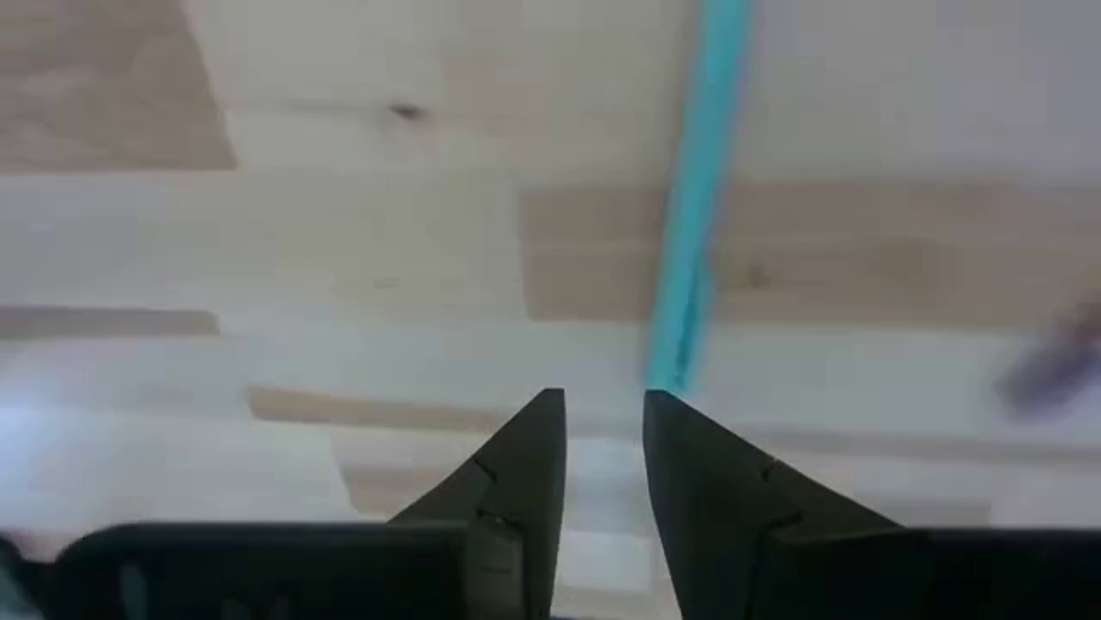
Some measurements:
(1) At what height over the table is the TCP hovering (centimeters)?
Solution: The fingertips are 4.8 cm off the table.
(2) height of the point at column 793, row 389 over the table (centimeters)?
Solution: Measured up from the table, the point at column 793, row 389 is at 0.0 cm.
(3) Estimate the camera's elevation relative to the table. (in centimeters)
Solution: The lens's height over the table is 13.2 cm.
